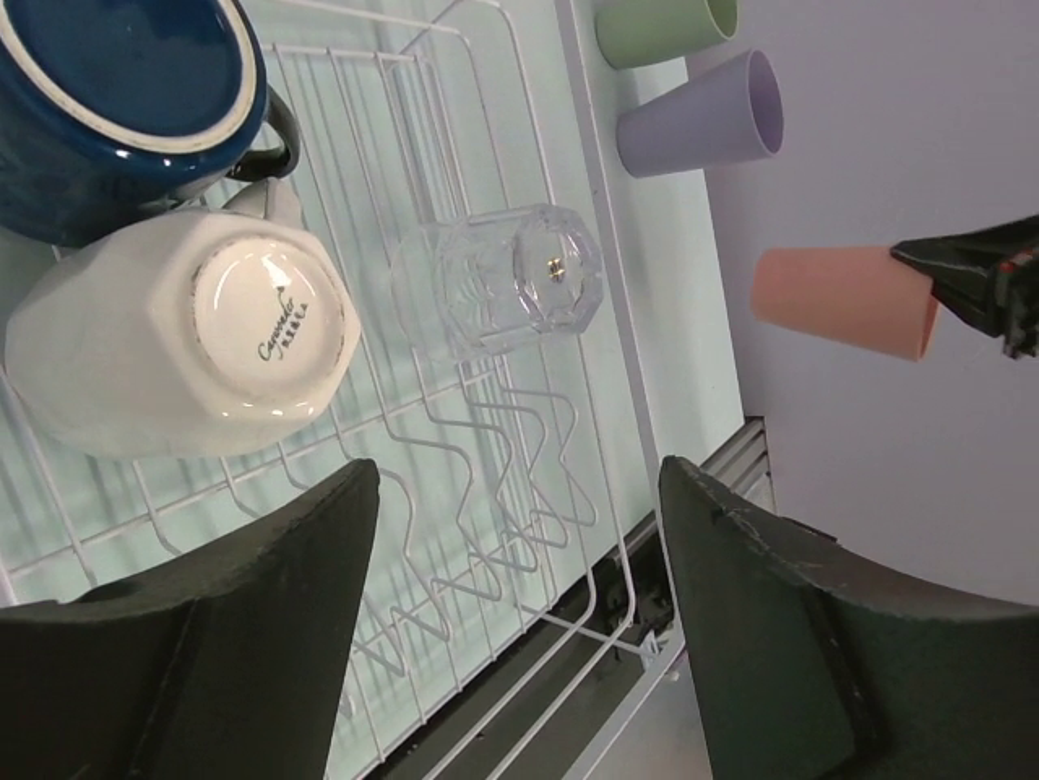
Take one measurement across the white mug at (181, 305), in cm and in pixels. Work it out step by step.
True span ≈ 7.1 cm
Edge pixels: (181, 212), (181, 457)
Span in the image = 457 − 212 = 245 px
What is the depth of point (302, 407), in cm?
18.6
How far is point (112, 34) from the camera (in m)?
0.178
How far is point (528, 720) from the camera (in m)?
0.420
